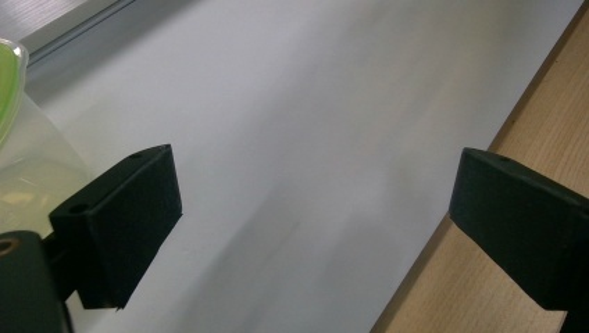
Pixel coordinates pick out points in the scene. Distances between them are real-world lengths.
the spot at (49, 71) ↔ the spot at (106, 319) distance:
166mm
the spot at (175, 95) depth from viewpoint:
172mm
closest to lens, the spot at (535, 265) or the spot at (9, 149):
the spot at (535, 265)
